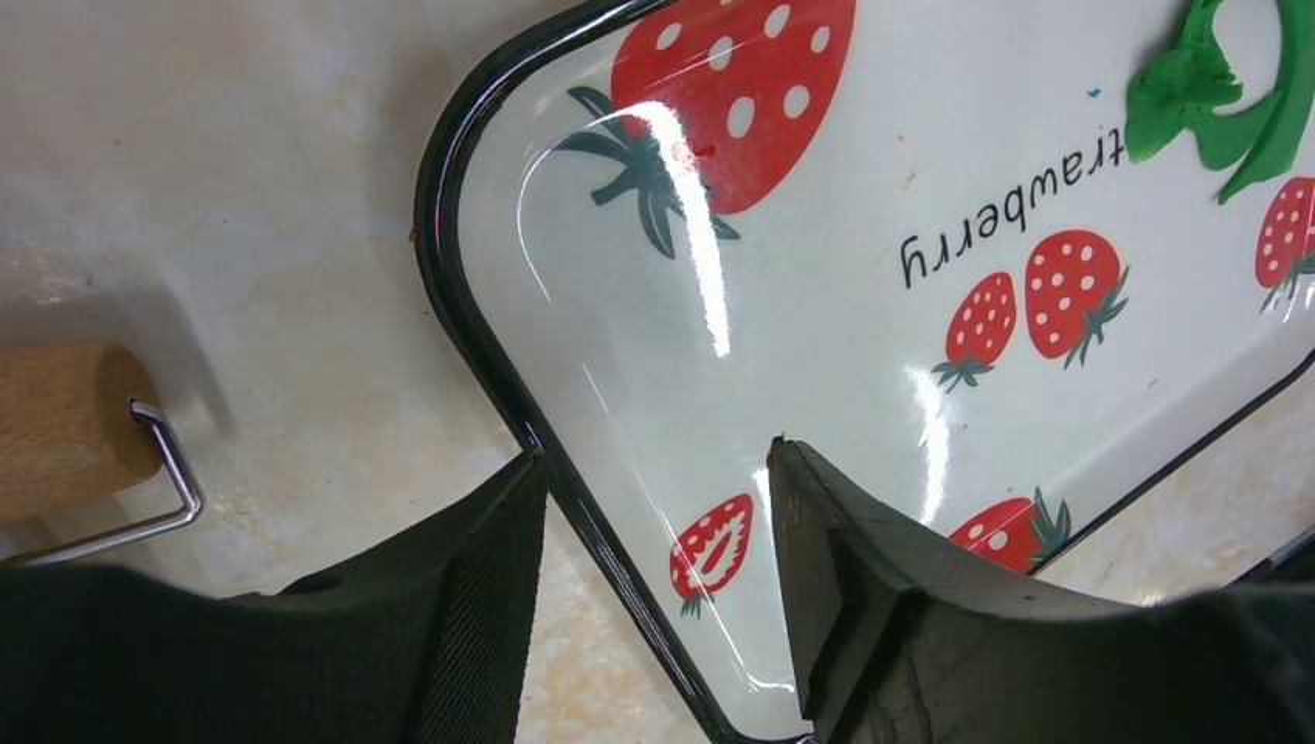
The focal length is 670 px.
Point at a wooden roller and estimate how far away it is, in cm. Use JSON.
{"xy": [79, 450], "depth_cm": 10.7}
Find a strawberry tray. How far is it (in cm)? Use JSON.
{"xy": [796, 217], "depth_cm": 17.9}
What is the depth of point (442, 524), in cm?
9.6
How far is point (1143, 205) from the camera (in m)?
0.24
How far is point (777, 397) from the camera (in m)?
0.20
